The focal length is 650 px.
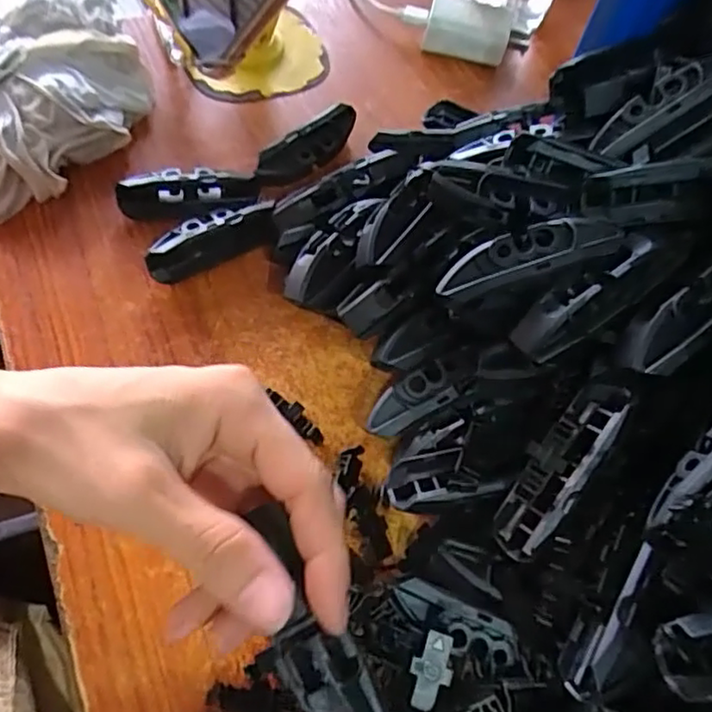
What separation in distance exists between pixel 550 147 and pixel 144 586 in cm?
24.1

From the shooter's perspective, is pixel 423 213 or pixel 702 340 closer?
pixel 702 340

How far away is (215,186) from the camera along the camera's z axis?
0.336 meters

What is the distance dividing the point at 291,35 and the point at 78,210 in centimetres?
19.2

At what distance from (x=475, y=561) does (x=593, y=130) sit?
0.644 ft

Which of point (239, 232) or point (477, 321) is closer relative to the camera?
point (477, 321)

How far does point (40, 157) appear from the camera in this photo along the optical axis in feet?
1.056

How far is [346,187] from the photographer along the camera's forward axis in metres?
0.324

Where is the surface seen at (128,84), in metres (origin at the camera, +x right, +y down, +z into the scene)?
(-0.128, -0.152, 0.357)

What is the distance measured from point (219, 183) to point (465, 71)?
19.9cm

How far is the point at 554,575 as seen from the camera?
0.757 ft

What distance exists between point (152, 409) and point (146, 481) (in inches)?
0.92

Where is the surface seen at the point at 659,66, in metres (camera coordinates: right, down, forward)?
(0.136, -0.129, 0.295)

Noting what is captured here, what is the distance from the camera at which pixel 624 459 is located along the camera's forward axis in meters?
0.248

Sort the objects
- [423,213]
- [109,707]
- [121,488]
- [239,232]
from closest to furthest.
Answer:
[121,488] < [109,707] < [423,213] < [239,232]

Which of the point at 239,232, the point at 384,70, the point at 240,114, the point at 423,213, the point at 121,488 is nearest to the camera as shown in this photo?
the point at 121,488

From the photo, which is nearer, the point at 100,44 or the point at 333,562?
the point at 333,562

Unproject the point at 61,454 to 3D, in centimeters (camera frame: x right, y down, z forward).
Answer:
(-8.2, 2.8, 17.8)

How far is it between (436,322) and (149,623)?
165 millimetres

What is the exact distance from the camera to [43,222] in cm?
32.5

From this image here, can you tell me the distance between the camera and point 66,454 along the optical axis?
17.8 cm

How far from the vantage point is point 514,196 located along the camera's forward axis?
0.879ft

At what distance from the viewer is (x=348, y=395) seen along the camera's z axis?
302 millimetres
